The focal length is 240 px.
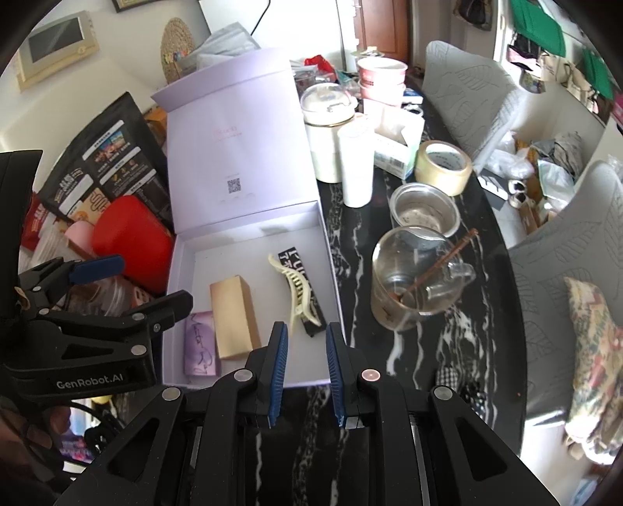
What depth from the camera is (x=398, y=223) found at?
0.279m

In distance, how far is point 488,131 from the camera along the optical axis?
1.056 ft

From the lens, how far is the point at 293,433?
236 mm

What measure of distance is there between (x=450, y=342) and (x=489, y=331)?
66 mm

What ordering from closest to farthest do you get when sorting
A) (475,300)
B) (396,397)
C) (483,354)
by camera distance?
(396,397)
(483,354)
(475,300)

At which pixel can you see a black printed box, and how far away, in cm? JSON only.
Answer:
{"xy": [292, 257], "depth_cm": 31.8}

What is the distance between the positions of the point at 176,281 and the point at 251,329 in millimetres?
136

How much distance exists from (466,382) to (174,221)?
1.533 ft

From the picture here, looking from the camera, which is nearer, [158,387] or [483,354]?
[483,354]

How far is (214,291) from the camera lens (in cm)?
29.2

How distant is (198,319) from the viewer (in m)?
0.302

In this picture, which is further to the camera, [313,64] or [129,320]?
[313,64]

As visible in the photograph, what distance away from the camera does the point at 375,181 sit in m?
0.388

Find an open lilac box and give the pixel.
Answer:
[327,265]

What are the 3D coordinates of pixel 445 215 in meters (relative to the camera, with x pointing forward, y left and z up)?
(0.299, -0.201, 0.073)

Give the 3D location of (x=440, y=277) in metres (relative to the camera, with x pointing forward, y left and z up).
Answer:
(0.216, -0.136, -0.012)

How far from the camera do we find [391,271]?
10.50 inches

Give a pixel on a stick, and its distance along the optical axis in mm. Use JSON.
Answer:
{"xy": [444, 259], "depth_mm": 204}

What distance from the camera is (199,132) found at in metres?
0.304

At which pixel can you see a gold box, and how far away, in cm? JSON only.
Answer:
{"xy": [234, 315], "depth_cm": 27.4}

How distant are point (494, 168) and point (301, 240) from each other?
164.1 cm
